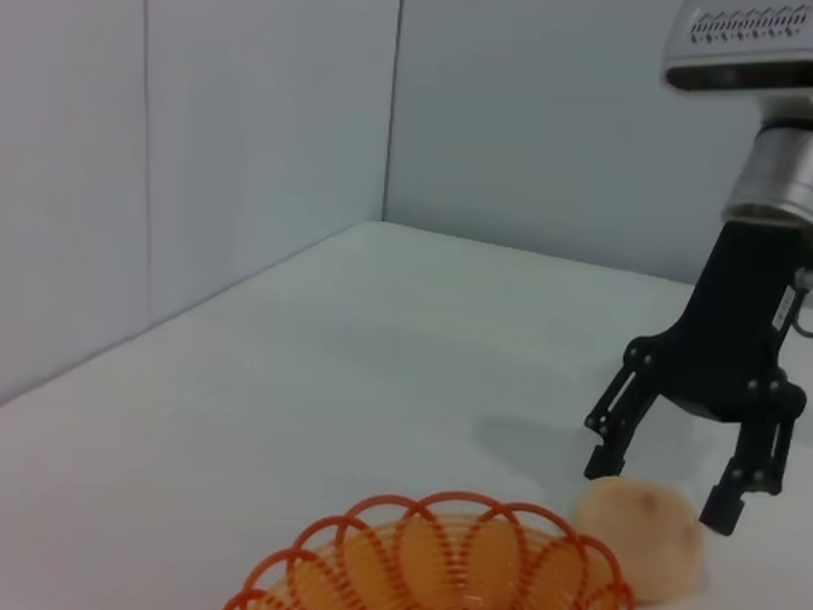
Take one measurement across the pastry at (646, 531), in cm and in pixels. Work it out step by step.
True size ≈ 6.8 cm
Edge pixels: (601, 479), (696, 590)
Size in the image = √((696 − 601)² + (590 − 479)²) = 146 px
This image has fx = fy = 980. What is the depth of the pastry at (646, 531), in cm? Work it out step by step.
Distance = focal length × true size ÷ size in the image = 980 × 6.8 ÷ 146 = 45.6 cm
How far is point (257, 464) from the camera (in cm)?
52.8
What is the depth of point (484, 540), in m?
0.420
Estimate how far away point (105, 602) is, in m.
0.414
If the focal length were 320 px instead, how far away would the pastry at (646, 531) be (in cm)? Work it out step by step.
Distance = focal length × true size ÷ size in the image = 320 × 6.8 ÷ 146 = 14.9 cm
